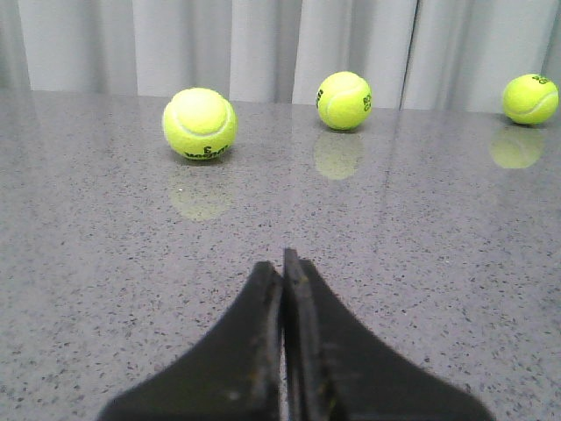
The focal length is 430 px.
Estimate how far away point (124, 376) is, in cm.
18.4
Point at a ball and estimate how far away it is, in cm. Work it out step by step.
Position in the image: (199, 120)
Endpoints: (162, 124), (237, 124)
Size in pixels = 237 − 162 = 75 px
Actual size ≈ 6.7 cm
Depth = focal length × actual size ÷ size in pixels = 430 × 6.7 ÷ 75 = 38.4 cm
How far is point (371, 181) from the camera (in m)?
0.386
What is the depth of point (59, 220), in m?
0.300
